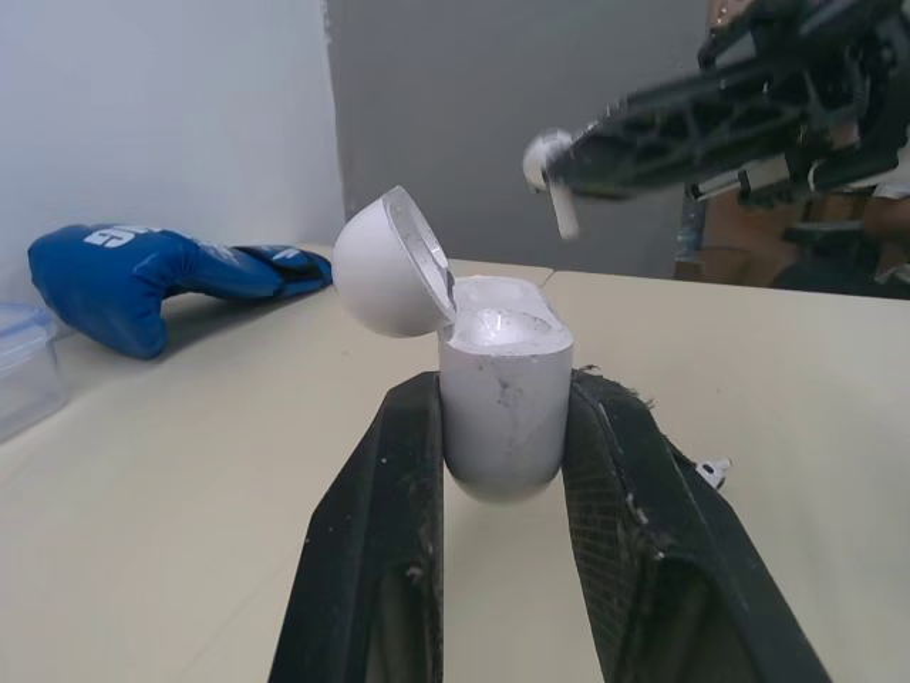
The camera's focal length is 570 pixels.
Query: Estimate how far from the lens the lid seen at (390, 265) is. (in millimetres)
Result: The range from the camera to the lid seen at (390, 265) is 87 millimetres.
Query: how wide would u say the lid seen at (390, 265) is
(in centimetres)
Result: In reality, the lid seen at (390, 265) is 1.9 centimetres wide.
